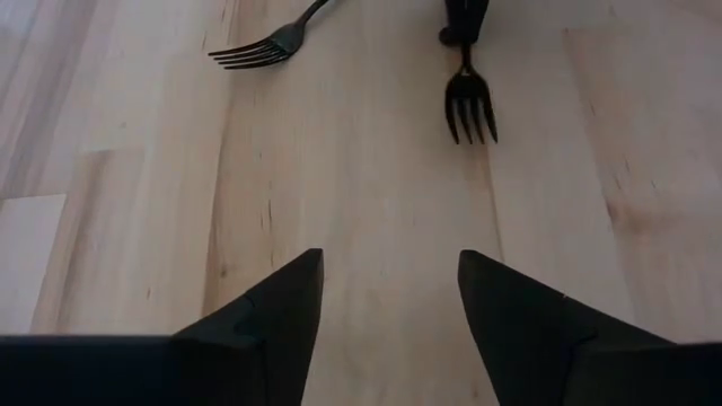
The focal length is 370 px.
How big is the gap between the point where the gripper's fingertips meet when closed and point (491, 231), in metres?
0.071

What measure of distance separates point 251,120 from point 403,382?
15.4 cm

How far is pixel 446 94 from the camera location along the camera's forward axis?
0.616ft

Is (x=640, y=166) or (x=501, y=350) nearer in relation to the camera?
(x=501, y=350)

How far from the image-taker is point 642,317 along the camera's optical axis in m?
0.142

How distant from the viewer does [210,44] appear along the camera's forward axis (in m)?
0.227

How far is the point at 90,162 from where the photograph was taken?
211 millimetres

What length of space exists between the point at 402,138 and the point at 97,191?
6.76 inches

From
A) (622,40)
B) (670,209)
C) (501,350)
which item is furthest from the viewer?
(622,40)

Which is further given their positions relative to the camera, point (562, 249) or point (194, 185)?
point (194, 185)

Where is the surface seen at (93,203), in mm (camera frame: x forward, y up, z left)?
(201, 2, 150)

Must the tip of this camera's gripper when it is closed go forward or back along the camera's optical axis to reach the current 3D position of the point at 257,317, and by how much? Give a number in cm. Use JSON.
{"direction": "back", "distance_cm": 4.5}

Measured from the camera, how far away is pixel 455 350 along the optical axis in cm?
14.9

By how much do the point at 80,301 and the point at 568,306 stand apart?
0.706ft

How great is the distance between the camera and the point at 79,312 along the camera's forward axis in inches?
7.07

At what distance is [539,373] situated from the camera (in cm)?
6.7

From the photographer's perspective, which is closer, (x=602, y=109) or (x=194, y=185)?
(x=602, y=109)

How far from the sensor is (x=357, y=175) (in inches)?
7.14

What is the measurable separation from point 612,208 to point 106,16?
331 millimetres

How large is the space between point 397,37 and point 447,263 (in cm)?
13.0

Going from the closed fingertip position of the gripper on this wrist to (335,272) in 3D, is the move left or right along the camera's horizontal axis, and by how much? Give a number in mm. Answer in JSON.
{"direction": "left", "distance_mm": 23}

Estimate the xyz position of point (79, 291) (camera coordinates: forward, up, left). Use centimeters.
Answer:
(18.4, -4.3, 14.4)

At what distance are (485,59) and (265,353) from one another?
0.186m

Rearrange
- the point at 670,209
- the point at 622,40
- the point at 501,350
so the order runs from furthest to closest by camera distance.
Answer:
the point at 622,40
the point at 670,209
the point at 501,350

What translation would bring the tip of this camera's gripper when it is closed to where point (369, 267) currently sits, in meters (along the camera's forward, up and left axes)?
(0.056, -0.009, 0.007)

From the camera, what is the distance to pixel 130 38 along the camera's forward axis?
0.241 metres

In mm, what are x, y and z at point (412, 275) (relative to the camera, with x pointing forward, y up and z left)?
(161, -30, -22)
